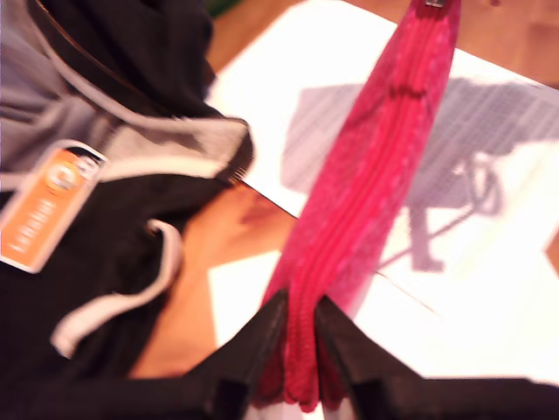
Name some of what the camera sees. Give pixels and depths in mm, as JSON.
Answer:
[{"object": "zipper", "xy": [368, 174], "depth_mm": 131}]

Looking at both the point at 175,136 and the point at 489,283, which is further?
the point at 175,136

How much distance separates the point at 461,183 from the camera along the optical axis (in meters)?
0.277

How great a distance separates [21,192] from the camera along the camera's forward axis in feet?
0.904

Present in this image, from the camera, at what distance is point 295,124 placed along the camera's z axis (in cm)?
32.7

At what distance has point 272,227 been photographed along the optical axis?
28.2cm

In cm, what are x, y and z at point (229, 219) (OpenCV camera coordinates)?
(-4.2, 0.3, 29.1)

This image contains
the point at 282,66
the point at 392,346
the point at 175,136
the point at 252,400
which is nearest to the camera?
the point at 252,400

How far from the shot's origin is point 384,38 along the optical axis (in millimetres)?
364

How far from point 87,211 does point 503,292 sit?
0.944 feet

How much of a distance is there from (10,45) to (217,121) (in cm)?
14.5

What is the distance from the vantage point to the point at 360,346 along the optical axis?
91 millimetres

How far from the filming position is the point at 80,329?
0.756ft

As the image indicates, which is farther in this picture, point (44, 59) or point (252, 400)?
point (44, 59)

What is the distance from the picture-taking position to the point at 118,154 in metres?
0.319

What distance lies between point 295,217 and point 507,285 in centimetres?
14.0

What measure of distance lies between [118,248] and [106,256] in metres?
0.029

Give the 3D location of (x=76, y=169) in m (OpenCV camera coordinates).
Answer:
(-0.157, -0.034, 0.298)
